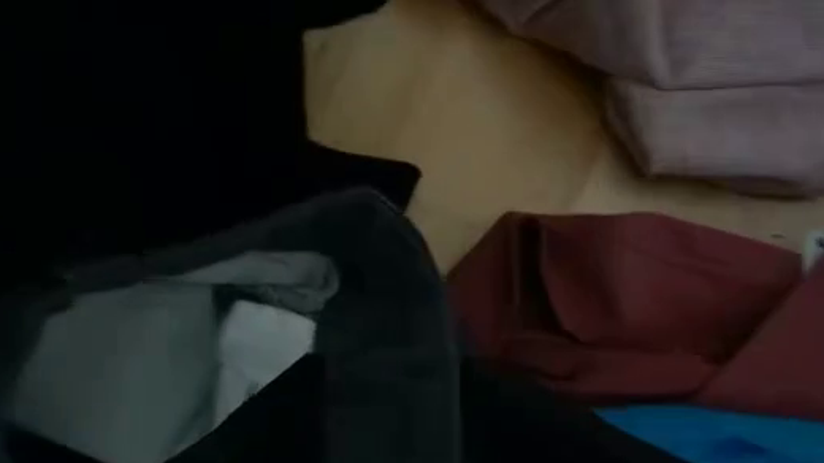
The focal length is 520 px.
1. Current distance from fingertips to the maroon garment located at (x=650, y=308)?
~119 mm
